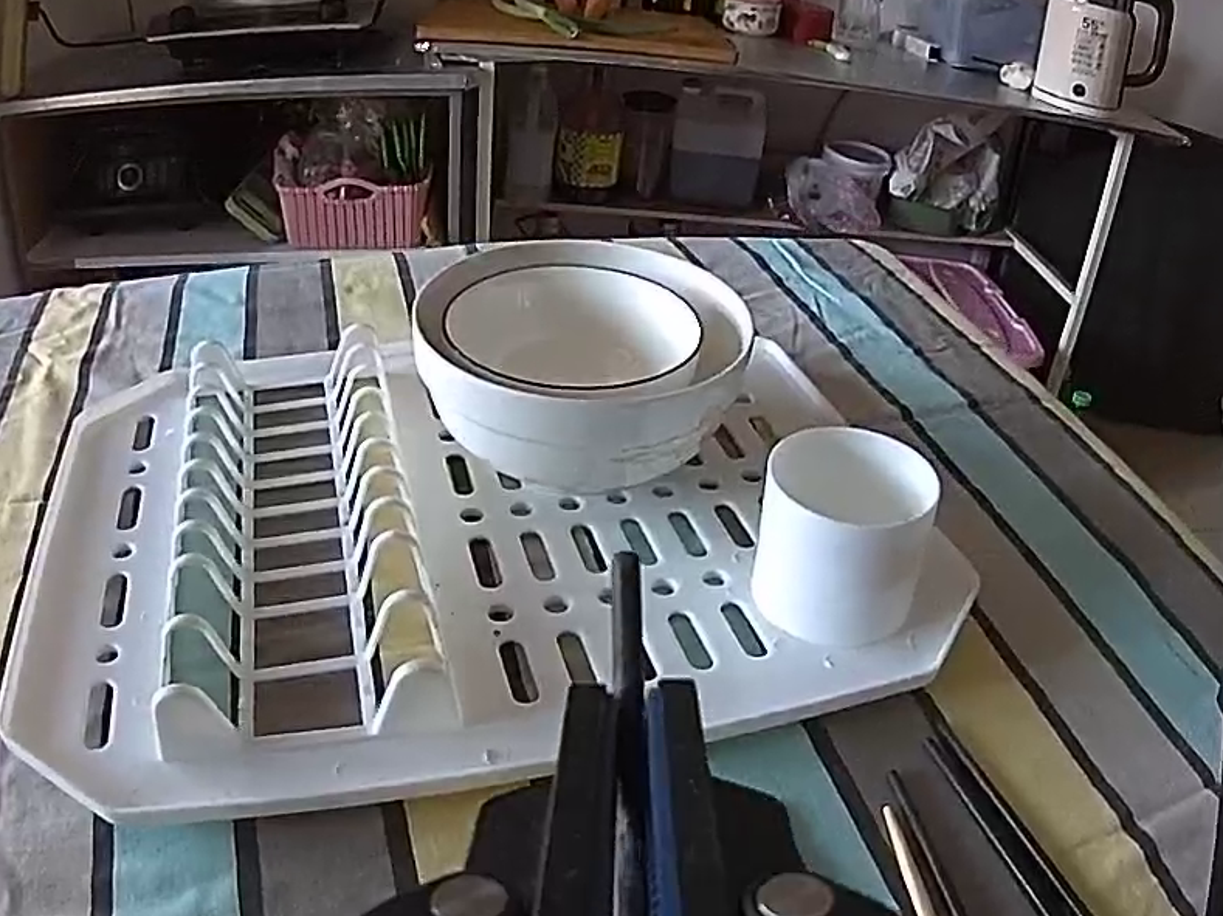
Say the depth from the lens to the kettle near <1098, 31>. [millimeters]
around 1208 millimeters
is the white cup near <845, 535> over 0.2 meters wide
no
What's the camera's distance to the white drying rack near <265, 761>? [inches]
around 11.6 inches
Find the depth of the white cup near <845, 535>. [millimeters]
around 335 millimeters
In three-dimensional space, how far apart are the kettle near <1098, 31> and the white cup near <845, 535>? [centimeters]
around 127.6 centimeters
